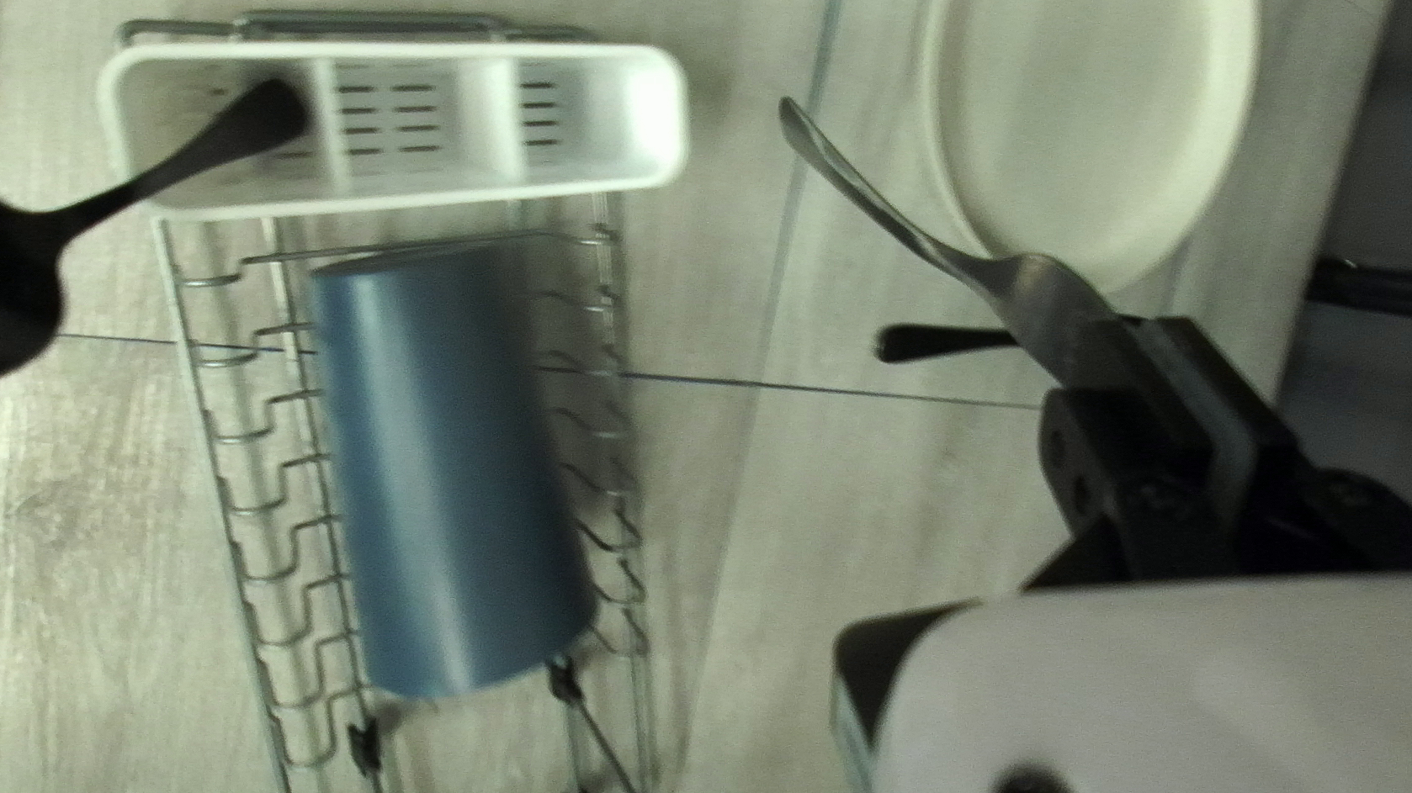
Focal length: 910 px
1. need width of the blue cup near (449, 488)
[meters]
0.075 m
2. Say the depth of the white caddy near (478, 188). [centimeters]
28.5 cm
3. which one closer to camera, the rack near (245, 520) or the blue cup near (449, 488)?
the blue cup
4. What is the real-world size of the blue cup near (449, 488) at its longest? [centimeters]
15.1 cm
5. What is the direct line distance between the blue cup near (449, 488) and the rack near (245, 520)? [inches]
4.6 in
